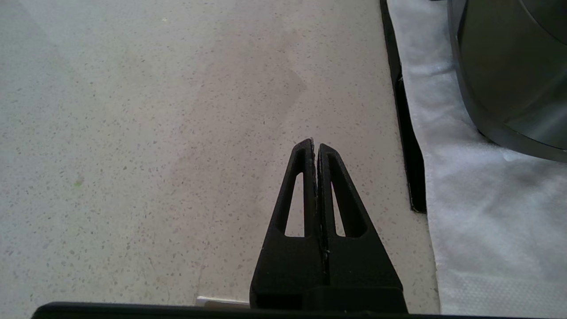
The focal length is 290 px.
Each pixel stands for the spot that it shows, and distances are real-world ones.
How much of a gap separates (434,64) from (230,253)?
36.1 cm

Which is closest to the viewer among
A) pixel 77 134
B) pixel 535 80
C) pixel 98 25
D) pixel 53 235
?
pixel 535 80

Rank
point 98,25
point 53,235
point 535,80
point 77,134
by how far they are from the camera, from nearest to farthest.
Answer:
point 535,80, point 53,235, point 77,134, point 98,25

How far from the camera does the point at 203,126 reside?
0.373m

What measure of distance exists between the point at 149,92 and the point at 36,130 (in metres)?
0.153

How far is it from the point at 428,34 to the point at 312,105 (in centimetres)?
20.6

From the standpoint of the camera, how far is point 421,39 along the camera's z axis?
0.414 metres

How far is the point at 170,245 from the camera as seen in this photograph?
0.995 feet

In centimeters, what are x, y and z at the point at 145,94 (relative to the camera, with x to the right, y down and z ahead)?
(-19.5, -9.8, 40.3)

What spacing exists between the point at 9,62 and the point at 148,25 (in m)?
0.216

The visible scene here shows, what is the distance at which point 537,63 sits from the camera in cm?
24.9

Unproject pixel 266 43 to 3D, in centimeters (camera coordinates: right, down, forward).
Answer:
(-2.7, -18.9, 44.9)

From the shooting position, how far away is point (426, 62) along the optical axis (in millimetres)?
397

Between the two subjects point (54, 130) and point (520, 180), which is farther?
point (54, 130)

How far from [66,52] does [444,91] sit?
0.565m

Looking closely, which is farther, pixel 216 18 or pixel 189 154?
pixel 216 18

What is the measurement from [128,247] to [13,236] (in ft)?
0.438

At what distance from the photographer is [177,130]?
371mm

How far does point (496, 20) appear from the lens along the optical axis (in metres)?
0.269

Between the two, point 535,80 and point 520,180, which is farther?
point 520,180

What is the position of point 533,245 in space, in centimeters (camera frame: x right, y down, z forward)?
(25.1, 8.2, 28.7)

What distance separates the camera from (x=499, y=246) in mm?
289

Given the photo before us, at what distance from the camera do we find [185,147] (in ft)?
1.177
